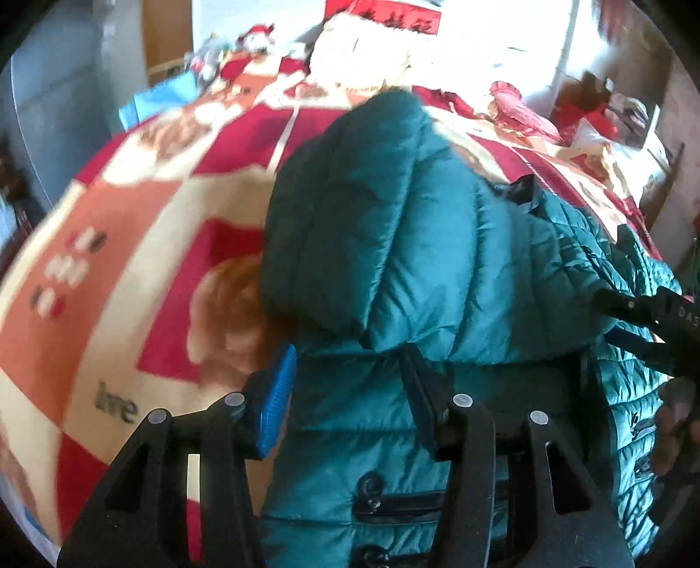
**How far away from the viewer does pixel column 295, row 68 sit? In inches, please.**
Approximately 27.3 in.

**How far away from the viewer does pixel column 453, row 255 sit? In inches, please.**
Approximately 5.0 in.

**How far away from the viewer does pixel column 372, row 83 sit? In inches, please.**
Approximately 30.7 in.

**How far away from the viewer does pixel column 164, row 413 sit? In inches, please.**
Approximately 2.6 in.

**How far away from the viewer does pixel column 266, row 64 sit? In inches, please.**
Approximately 26.4 in.

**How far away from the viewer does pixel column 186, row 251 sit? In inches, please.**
Approximately 9.0 in.

